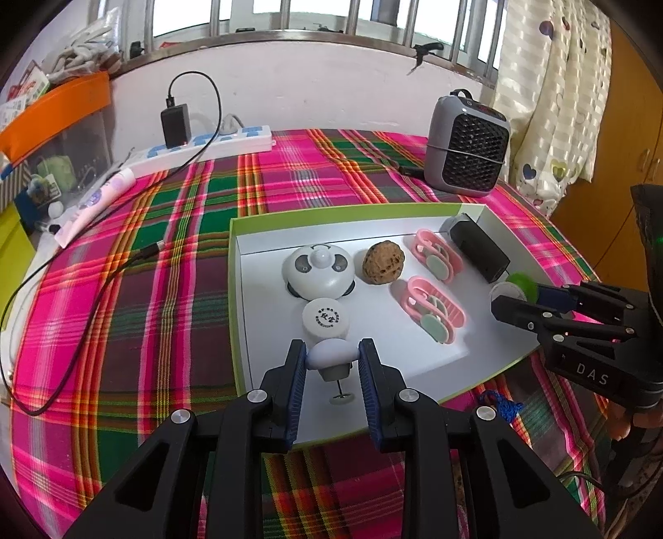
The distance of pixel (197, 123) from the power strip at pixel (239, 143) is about 19.8 centimetres.
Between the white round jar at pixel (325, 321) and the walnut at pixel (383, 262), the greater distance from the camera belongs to the walnut.
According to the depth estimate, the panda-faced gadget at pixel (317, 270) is 16.1 centimetres from the camera.
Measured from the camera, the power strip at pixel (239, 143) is 31.8 centimetres away.
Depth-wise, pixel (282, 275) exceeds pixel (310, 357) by 6.9 centimetres.
